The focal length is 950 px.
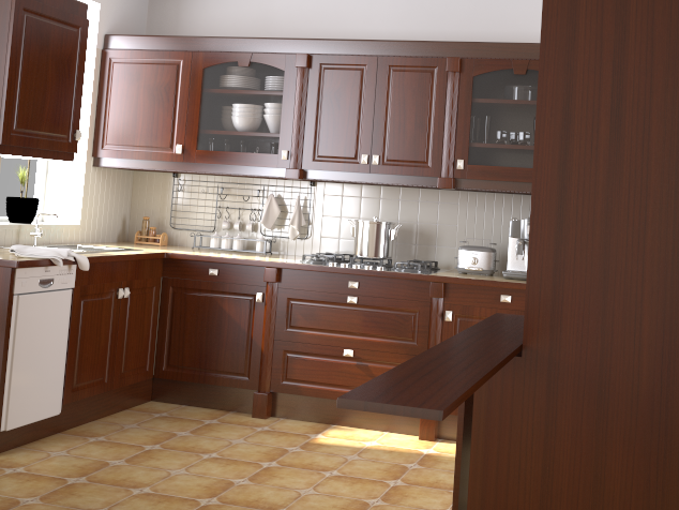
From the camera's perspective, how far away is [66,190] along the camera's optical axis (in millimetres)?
5574

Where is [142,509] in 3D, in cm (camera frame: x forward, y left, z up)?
(361, 70, -90)

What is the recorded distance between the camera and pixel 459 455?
2.77m

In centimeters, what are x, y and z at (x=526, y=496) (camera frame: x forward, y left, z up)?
(259, -50, -64)

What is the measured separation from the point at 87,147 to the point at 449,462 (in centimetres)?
272

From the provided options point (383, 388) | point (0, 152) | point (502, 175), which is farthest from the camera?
point (502, 175)

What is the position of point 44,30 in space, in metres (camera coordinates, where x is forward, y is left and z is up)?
(4.34, 1.34, 1.02)

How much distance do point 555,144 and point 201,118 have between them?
317 cm

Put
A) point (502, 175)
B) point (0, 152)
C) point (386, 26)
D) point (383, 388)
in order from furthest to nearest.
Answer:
point (386, 26) → point (502, 175) → point (0, 152) → point (383, 388)

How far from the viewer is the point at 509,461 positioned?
2.60 meters

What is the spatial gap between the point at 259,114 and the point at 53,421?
187 cm

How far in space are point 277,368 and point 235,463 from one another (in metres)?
0.91

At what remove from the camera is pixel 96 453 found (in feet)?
14.1

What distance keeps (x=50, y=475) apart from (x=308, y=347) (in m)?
1.50

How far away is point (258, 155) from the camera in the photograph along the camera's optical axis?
5238mm

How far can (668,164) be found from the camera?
2.43m

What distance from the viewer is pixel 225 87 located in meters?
5.30

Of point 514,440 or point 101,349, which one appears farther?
point 101,349

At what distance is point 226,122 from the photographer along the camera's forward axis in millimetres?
5303

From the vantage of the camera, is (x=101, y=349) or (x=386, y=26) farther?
(x=386, y=26)

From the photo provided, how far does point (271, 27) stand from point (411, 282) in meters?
1.91

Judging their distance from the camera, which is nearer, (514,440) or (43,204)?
(514,440)

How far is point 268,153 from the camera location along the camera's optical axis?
5.23 meters
